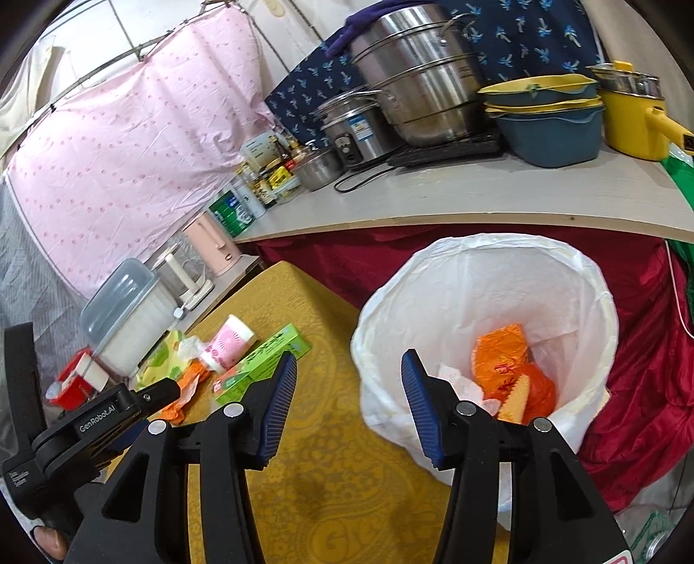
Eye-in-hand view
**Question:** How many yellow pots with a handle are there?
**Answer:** One

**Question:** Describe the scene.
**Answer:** A gripper reaches over a table with a yellow-brown patterned cover, toward a white-lined bin holding orange and white trash. A cup, a green box and an orange wrapper lie on the table. Behind are a counter with steel pots and other cookware, a dark red cloth below it, and a pink patterned cloth hanging at the left.

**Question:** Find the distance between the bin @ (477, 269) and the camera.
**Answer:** 12.2 inches.

